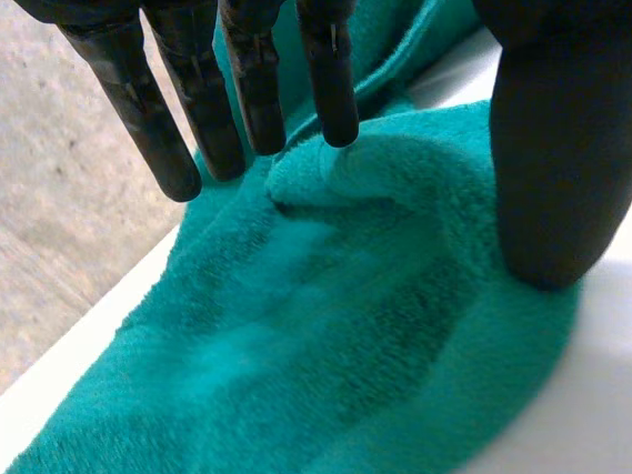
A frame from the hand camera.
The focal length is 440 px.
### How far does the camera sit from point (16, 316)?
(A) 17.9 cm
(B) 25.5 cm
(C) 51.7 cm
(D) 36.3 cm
C

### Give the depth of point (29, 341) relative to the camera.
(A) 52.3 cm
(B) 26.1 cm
A

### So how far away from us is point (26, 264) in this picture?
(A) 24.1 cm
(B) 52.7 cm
B

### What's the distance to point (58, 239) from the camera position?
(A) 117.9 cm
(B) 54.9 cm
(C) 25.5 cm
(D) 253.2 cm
B

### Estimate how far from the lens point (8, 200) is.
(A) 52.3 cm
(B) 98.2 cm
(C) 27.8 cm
A

